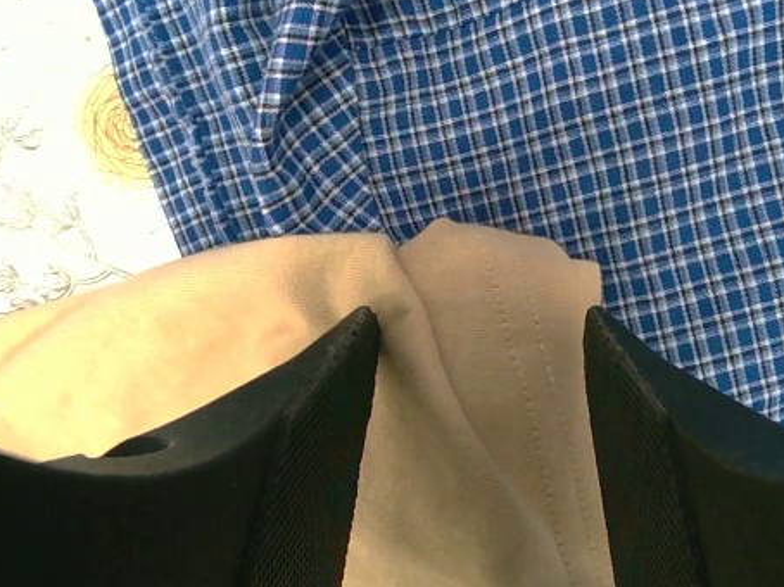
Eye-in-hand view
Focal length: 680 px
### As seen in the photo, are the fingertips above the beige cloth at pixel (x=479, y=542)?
Yes.

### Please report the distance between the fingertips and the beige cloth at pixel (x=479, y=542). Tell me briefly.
The beige cloth at pixel (x=479, y=542) sits 0.056 m from the gripper's fingertips.

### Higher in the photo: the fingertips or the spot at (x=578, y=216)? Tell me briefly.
In the photo, the spot at (x=578, y=216) appears higher than the fingertips.

